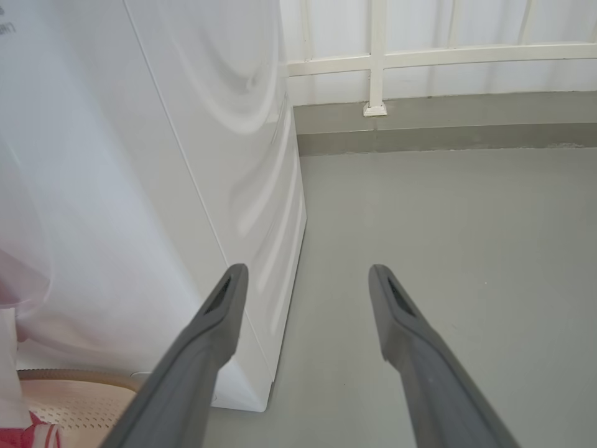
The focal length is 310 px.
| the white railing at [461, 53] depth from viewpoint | 33 in |
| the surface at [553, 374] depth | 16 in |
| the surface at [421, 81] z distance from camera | 40 in |
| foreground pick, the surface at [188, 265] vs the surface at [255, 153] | the surface at [188, 265] |
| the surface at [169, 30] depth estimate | 7 in |
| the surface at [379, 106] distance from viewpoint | 36 in |
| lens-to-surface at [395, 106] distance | 39 in |
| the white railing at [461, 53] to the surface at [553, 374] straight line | 31 in |
